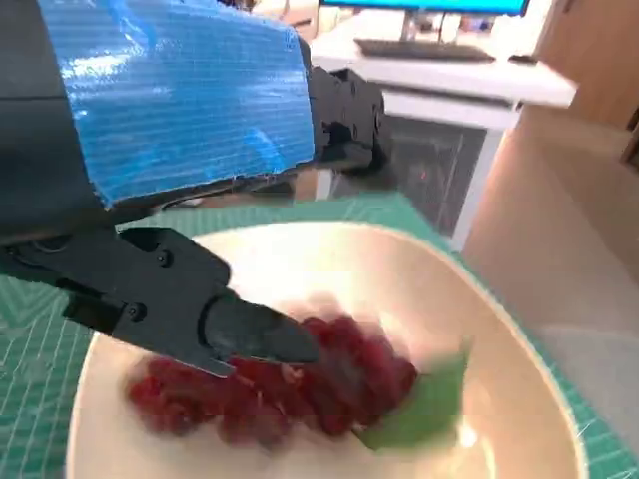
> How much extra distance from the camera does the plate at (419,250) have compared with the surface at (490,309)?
Along the optical axis, the plate at (419,250) lies beyond the surface at (490,309) by 1.6 in.
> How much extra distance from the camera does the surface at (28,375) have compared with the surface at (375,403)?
Along the optical axis, the surface at (28,375) lies beyond the surface at (375,403) by 2.4 in.
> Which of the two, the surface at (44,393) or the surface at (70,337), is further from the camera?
Between the surface at (44,393) and the surface at (70,337), the greater distance from the camera belongs to the surface at (70,337).
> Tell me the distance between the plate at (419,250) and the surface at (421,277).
The surface at (421,277) lies at a distance from the plate at (419,250) of about 0.8 in.
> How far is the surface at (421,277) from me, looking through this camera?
The picture puts the surface at (421,277) at a depth of 10.9 in.
